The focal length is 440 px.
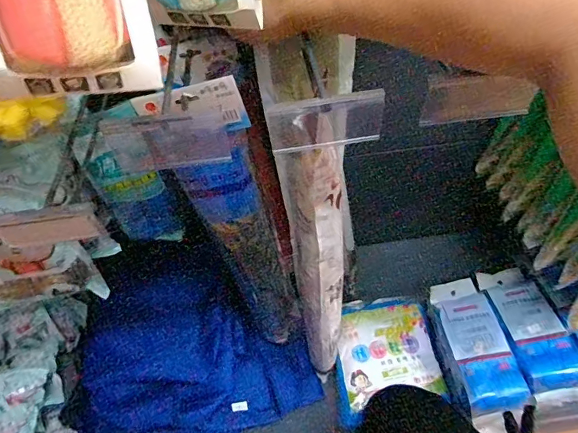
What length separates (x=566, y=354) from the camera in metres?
0.65

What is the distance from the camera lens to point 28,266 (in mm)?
505

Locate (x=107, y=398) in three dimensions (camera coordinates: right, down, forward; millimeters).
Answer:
(-300, 300, 731)

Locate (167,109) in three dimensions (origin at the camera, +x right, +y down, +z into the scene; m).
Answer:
(-0.110, -0.097, 0.399)

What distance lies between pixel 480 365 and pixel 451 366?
45 mm

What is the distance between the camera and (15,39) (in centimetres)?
19.8

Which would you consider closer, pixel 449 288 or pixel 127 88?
pixel 127 88

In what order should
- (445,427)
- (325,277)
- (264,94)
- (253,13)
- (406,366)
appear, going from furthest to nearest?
(406,366), (445,427), (325,277), (264,94), (253,13)

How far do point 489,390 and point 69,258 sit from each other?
2.002 feet

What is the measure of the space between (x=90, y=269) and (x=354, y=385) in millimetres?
452

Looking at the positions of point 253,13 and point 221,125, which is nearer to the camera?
point 253,13

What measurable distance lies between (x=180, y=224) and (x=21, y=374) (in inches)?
17.42

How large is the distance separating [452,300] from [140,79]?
25.93 inches

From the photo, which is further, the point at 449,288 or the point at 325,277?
the point at 449,288

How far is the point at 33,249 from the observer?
47.8 centimetres

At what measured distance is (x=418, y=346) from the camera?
759 mm

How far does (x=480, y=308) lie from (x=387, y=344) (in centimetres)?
16.7

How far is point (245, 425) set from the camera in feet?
2.42

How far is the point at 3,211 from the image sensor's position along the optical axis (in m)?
0.47

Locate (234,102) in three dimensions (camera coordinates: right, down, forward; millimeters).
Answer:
(-50, -105, 402)

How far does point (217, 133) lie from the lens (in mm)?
424

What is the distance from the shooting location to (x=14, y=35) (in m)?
0.20

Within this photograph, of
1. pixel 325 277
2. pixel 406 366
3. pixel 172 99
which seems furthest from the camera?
pixel 406 366
